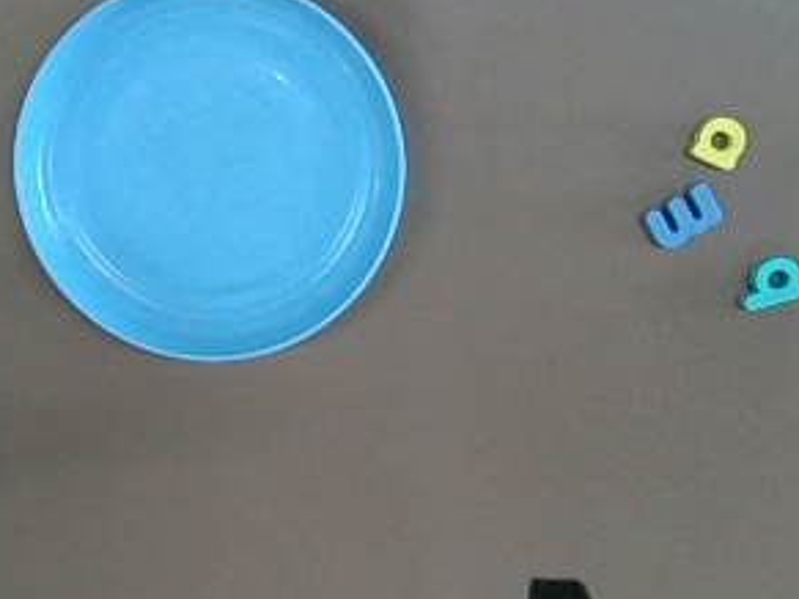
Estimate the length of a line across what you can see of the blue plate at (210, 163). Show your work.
Physical span ≈ 19.8 cm
Edges: (15, 167), (407, 167)
Apparent span = 407 − 15 = 392 px
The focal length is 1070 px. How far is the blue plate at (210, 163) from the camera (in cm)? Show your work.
Distance = focal length × physical span ÷ apparent span = 1070 × 19.8 ÷ 392 = 54.0 cm
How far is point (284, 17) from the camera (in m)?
0.54
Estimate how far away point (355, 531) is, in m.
0.59
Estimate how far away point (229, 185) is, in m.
0.56
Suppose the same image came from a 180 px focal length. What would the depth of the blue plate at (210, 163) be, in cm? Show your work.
Distance = focal length × physical span ÷ apparent span = 180 × 19.8 ÷ 392 = 9.1 cm
